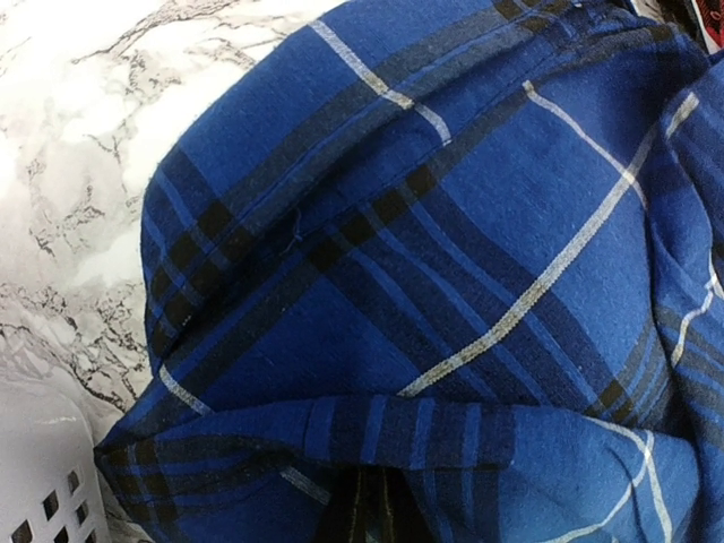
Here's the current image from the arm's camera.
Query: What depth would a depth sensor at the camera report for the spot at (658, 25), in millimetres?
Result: 102 millimeters
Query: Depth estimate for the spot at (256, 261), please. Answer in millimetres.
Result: 88 millimeters
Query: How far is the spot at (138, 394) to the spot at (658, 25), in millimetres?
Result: 235 millimeters
